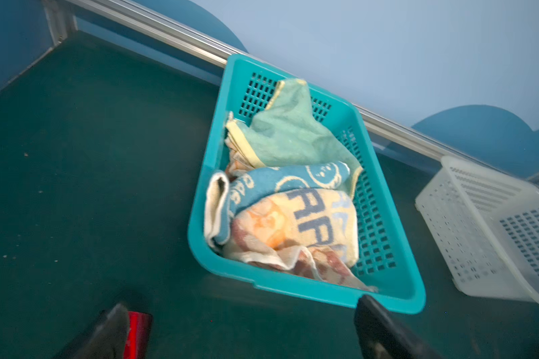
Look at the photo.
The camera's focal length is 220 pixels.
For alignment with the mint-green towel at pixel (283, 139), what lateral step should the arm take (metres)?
Roughly 0.076 m right.
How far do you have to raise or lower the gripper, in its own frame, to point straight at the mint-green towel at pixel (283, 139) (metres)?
The gripper should go 0.027 m down.
